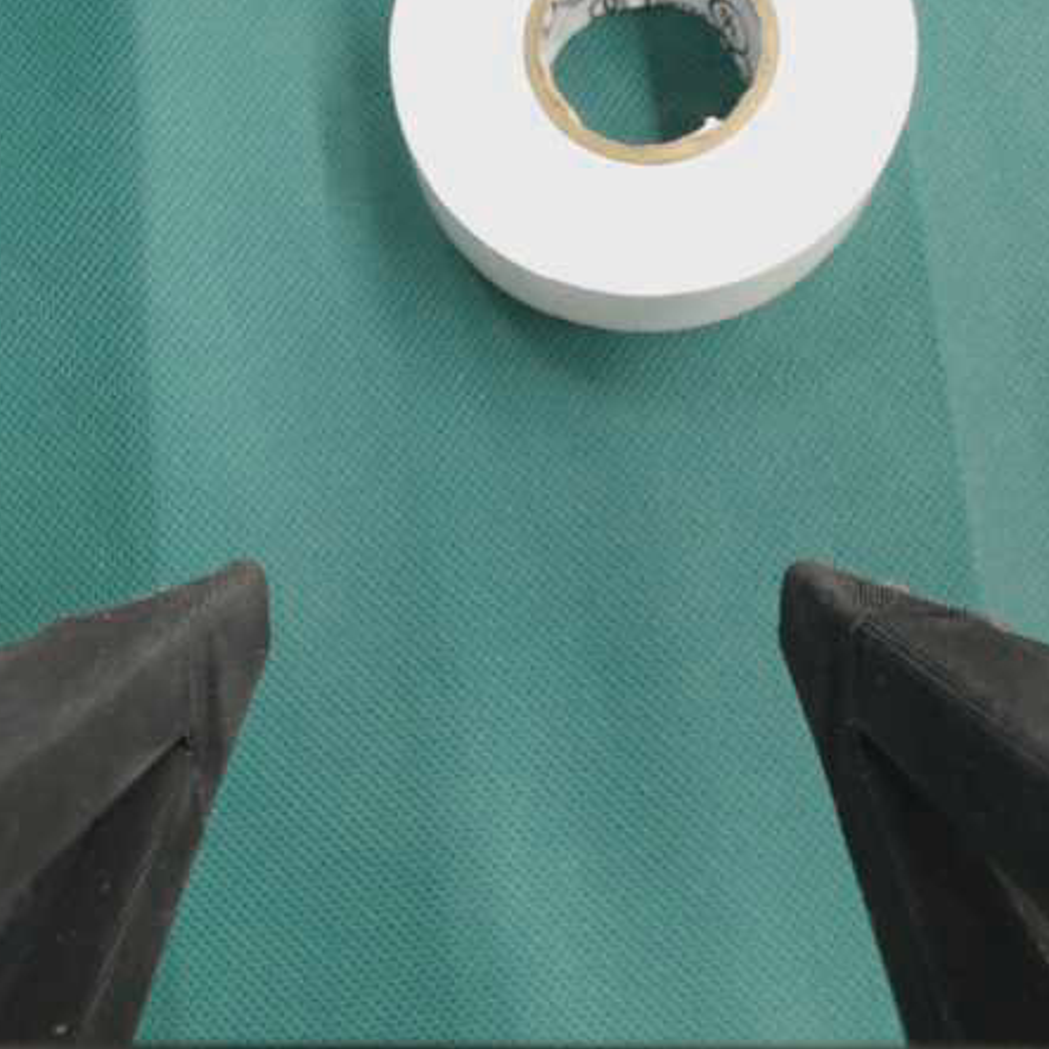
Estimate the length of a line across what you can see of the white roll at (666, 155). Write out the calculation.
True size: about 6.7 cm
Opposite edges: (413, 155), (891, 155)
Apparent size = 891 - 413 = 478 px
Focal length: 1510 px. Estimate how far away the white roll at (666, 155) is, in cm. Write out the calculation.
Depth = focal length * true size / apparent size = 1510 * 6.7 / 478 = 21.2 cm
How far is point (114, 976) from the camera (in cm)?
12.8
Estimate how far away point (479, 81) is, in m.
0.217
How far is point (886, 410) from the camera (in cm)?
22.4
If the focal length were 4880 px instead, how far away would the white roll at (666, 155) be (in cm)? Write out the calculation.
Depth = focal length * true size / apparent size = 4880 * 6.7 / 478 = 68.4 cm
